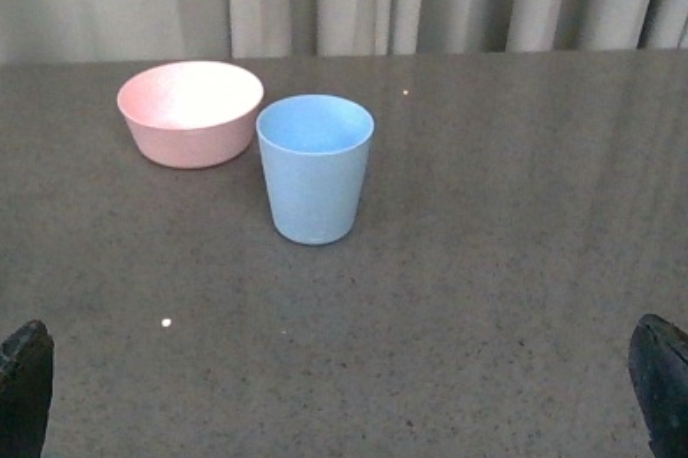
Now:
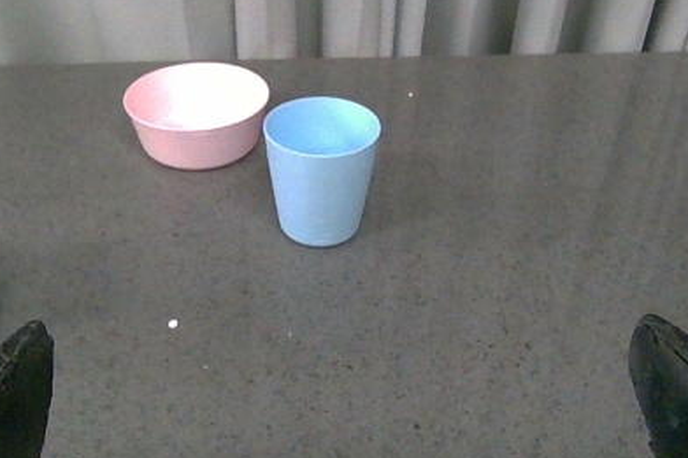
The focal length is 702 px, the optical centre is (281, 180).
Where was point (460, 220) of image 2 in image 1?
[455, 217]
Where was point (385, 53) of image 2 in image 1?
[380, 51]
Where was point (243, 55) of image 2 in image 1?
[237, 53]
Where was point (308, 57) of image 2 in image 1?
[303, 55]
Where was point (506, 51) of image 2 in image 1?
[501, 49]
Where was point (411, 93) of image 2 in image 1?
[406, 91]
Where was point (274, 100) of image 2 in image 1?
[268, 99]
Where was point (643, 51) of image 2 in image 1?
[638, 48]
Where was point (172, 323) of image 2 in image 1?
[166, 322]
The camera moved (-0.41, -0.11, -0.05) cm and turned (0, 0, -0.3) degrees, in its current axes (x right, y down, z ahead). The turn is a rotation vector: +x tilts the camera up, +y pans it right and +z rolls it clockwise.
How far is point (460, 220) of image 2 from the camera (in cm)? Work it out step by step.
Match in image 1: (455, 217)
Lens distortion: small
With the camera's turn undone = (455, 217) rotated by (0, 0, 0.3) degrees = (455, 218)
Shift in x = 455 - 460 = -5 px, too small to triangulate
Depth by eye ≈ 50.8 cm
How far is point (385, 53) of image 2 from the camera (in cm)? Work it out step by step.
Match in image 1: (380, 51)
Lens distortion: small
With the camera's turn undone = (380, 51) rotated by (0, 0, 0.3) degrees = (381, 52)
Shift in x = 381 - 385 = -4 px, too small to triangulate
Depth by eye ≈ 74.9 cm
